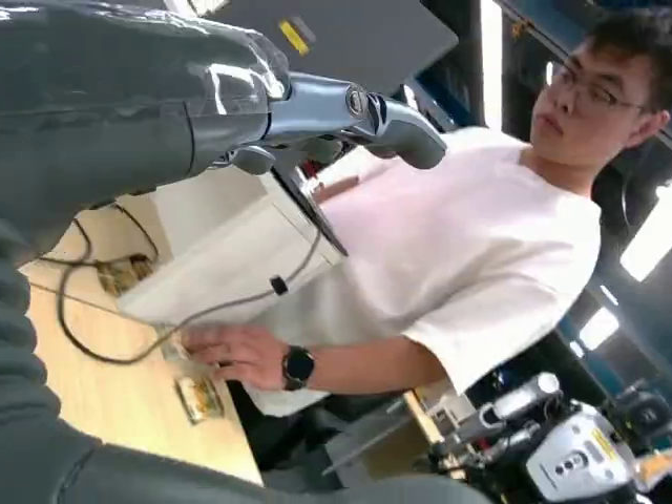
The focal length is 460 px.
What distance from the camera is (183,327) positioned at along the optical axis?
0.628m

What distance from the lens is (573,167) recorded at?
732mm

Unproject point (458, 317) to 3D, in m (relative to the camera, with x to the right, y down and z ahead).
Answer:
(0.178, 0.096, 0.670)

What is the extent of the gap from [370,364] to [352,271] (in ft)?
0.551

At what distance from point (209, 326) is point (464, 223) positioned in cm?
42.6

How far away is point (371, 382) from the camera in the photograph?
2.180ft

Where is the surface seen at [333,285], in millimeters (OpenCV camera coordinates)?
(-5, 56, 777)

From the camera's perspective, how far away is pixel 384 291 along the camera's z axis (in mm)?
746

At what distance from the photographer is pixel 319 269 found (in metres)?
0.696

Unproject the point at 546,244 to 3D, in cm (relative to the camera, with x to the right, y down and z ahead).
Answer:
(31.4, -1.2, 68.9)

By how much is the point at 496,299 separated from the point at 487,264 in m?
0.062

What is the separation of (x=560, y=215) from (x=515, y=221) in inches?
2.66

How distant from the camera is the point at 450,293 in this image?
0.724 metres

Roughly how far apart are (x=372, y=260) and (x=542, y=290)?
0.261 meters

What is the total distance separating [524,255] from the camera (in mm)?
693

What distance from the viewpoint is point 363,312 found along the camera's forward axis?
75.3 centimetres

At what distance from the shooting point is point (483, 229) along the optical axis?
71.4 cm

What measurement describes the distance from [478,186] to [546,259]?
160 millimetres
